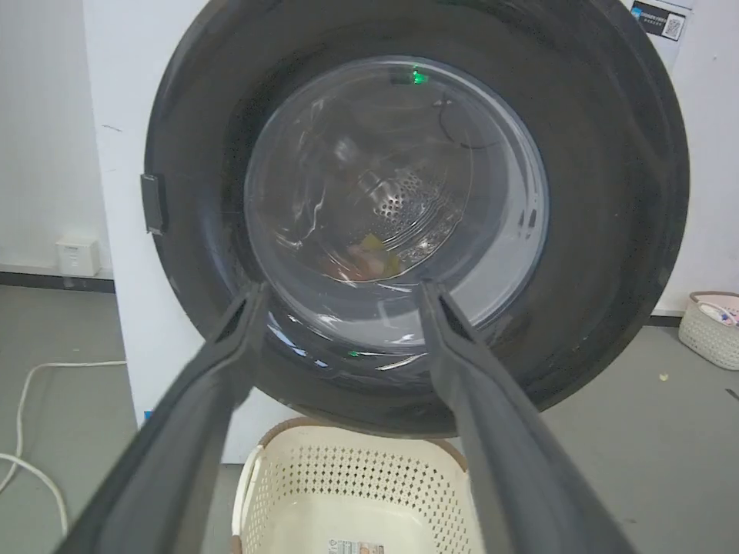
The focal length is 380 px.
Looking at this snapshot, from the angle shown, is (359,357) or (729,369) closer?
(359,357)

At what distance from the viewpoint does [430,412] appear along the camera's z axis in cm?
43.5

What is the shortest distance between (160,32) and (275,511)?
0.640 m

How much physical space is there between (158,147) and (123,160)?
0.057m

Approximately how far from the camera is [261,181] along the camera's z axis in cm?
42.8

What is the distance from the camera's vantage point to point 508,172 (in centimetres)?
43.4

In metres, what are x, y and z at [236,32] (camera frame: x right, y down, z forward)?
(-0.119, -0.221, 0.323)

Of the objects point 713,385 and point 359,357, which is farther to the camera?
point 713,385

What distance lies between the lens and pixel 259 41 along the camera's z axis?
33.1cm

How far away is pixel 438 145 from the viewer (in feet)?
1.439

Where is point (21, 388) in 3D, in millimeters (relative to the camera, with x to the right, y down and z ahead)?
(-707, 228, 709)

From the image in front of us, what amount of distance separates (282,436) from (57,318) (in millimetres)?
789

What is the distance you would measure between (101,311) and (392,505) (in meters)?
0.881

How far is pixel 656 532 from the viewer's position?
2.137 feet

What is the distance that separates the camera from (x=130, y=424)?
2.191 feet

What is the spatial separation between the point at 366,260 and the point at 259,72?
0.256 metres

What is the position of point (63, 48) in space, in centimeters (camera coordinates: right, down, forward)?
(-69.0, -51.9, 76.9)

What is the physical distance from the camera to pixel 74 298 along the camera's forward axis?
1.004 metres

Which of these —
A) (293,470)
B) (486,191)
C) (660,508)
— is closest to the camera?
(486,191)

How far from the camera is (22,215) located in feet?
3.032

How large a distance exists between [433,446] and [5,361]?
3.014ft

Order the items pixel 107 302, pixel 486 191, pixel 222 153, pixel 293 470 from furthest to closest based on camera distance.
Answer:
pixel 107 302 → pixel 293 470 → pixel 486 191 → pixel 222 153

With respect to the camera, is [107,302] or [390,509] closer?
[390,509]
